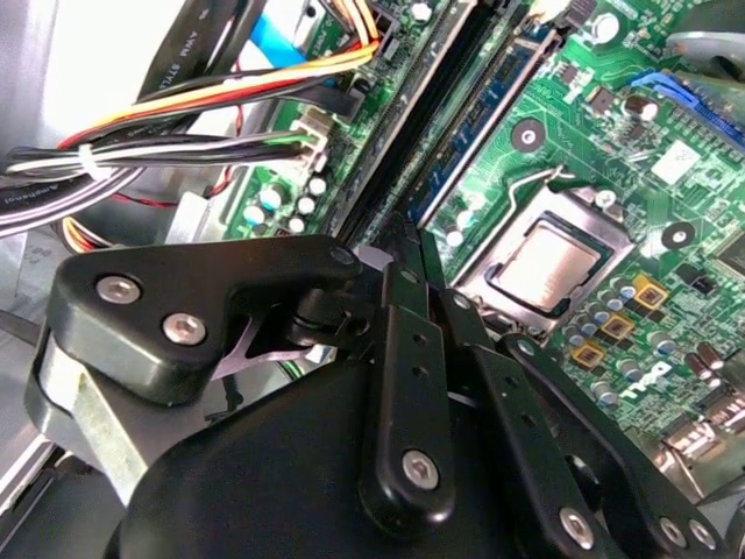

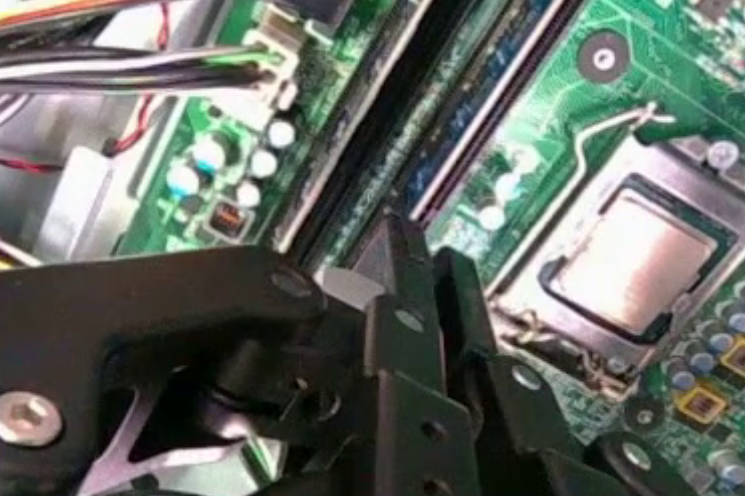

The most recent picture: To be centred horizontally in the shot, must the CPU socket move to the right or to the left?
left
